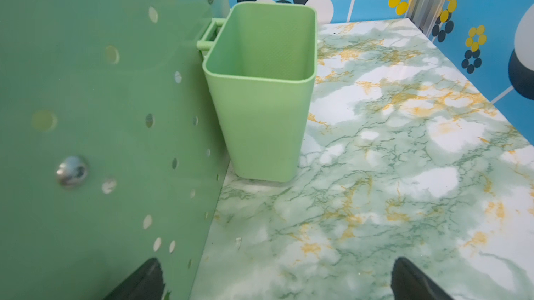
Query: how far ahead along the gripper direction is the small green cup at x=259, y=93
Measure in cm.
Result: 6.4 cm
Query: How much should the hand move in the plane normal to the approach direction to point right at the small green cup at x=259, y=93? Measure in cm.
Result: left: 0.6 cm and up: 5.0 cm
